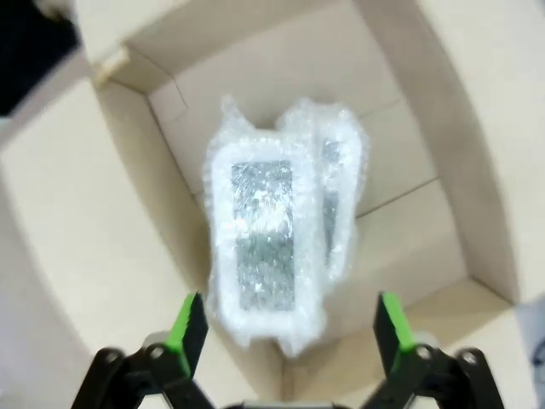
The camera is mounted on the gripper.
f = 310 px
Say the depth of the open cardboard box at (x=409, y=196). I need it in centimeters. About 30.2 cm
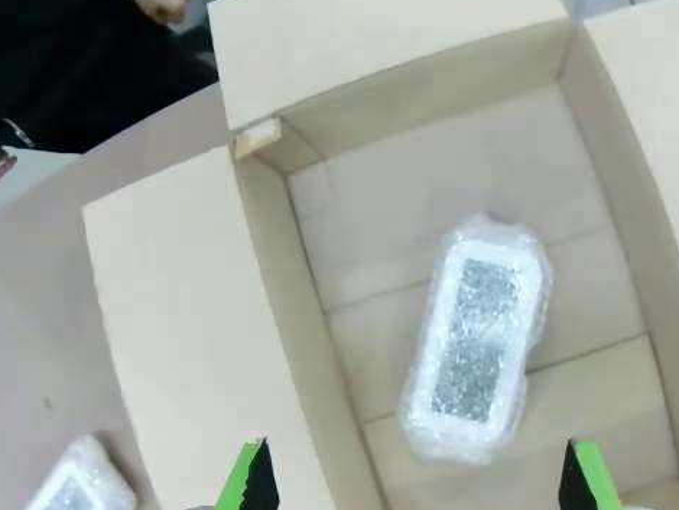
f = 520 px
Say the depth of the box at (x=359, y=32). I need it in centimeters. About 33.1 cm
